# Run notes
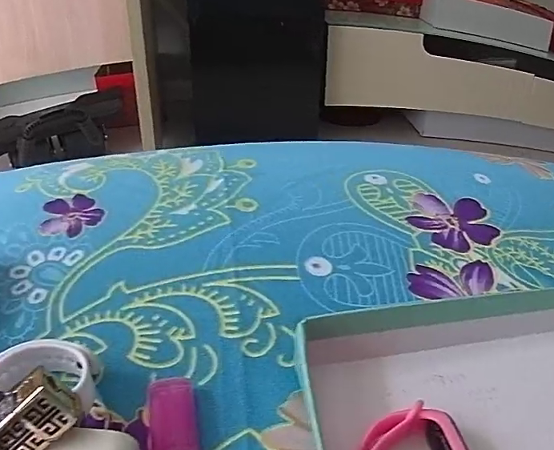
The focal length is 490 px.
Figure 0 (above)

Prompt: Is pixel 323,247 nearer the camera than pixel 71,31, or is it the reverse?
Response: pixel 323,247

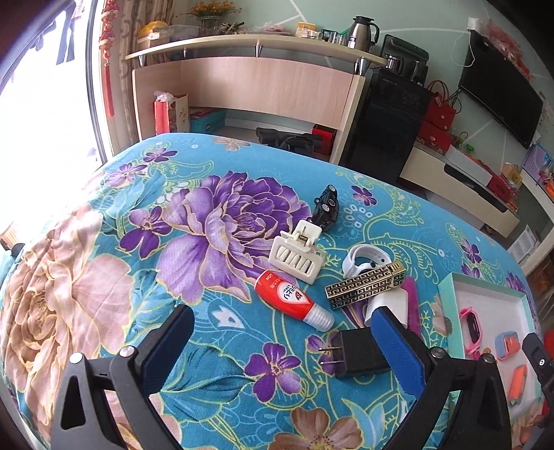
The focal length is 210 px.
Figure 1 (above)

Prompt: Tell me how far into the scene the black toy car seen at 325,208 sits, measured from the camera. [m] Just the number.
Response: 0.239

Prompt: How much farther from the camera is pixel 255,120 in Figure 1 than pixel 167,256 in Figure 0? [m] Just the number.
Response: 1.167

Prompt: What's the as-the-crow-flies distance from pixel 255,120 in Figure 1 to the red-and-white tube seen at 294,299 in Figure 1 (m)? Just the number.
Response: 1.633

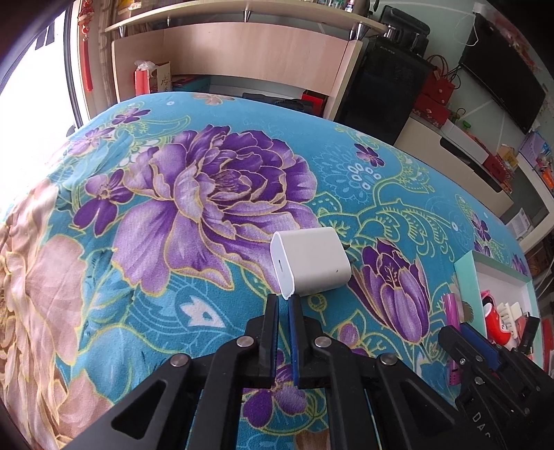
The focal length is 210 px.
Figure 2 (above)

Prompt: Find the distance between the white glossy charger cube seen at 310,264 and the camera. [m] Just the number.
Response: 0.125

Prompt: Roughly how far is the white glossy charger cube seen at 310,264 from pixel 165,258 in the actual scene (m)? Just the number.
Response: 0.098

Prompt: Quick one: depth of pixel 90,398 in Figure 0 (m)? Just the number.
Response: 0.189

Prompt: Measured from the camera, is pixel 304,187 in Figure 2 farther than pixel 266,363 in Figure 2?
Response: yes

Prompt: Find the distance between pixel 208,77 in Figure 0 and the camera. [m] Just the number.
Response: 1.190

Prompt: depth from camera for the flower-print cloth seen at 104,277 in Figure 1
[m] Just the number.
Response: 0.165

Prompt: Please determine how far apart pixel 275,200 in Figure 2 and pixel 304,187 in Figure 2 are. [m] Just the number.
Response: 0.035

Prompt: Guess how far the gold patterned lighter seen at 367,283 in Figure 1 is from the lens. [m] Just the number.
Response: 0.180

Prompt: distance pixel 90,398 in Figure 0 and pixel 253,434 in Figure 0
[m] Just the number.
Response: 0.072

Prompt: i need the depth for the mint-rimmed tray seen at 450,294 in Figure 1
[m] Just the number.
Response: 0.193

